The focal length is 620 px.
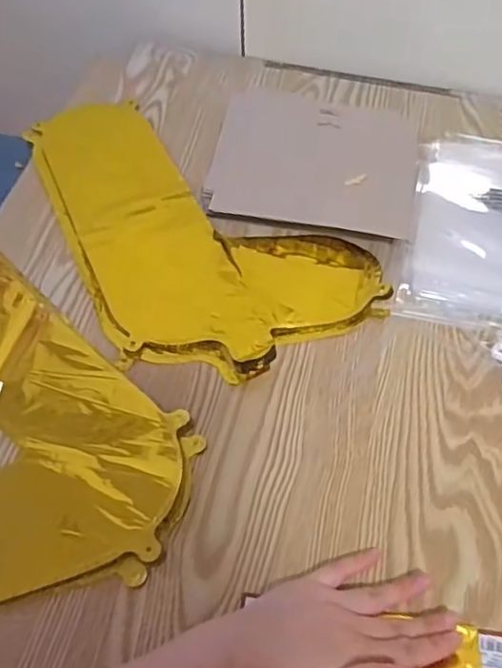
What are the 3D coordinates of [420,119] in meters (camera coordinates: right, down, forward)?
(0.201, -0.253, 0.736)

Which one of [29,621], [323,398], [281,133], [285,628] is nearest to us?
[285,628]

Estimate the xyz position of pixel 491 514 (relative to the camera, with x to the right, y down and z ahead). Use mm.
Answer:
(183, 137, 457)

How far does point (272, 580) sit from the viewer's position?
1.403 feet

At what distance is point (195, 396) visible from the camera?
517 mm

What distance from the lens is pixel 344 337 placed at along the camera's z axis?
55.2 cm

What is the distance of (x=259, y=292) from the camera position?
22.63 inches

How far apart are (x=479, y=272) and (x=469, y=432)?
0.585 ft

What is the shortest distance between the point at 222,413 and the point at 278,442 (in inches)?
2.07

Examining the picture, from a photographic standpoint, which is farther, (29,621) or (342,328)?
(342,328)

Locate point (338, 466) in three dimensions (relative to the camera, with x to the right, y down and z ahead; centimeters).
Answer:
(6.9, 10.5, 48.0)

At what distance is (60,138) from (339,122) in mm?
311

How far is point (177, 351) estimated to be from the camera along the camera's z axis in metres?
0.547

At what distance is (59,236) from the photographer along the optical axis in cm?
63.1

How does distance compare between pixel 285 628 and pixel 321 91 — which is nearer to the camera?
pixel 285 628

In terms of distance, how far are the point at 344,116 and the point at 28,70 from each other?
0.659 metres

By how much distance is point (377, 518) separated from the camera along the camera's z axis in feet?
1.492

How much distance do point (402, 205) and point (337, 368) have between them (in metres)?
0.221

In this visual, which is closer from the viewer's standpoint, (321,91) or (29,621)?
(29,621)

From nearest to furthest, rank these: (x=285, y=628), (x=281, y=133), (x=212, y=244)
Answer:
(x=285, y=628), (x=212, y=244), (x=281, y=133)

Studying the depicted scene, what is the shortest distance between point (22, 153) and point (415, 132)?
45.1 centimetres

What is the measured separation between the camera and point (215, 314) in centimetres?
56.2

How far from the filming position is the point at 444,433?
0.496m
